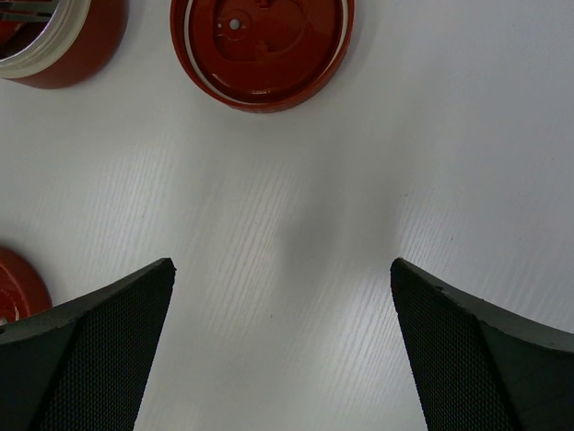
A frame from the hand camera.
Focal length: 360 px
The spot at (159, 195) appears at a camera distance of 259 mm.
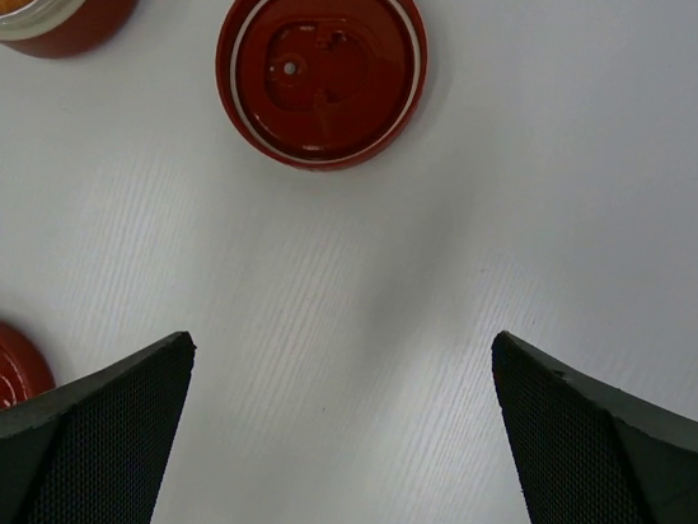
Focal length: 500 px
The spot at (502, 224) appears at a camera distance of 277 mm.
